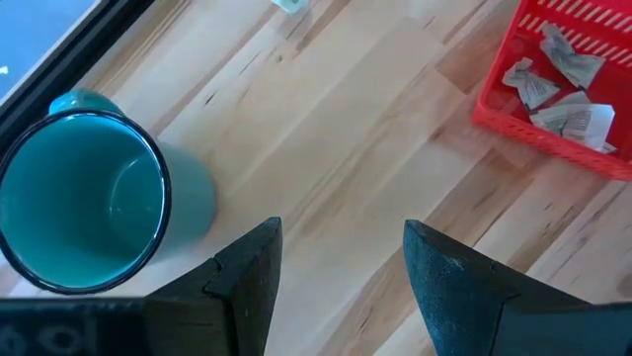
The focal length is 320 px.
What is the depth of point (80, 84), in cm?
29.7
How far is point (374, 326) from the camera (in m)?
0.266
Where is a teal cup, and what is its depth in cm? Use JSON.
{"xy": [90, 188], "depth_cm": 25.0}
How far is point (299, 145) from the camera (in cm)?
28.3
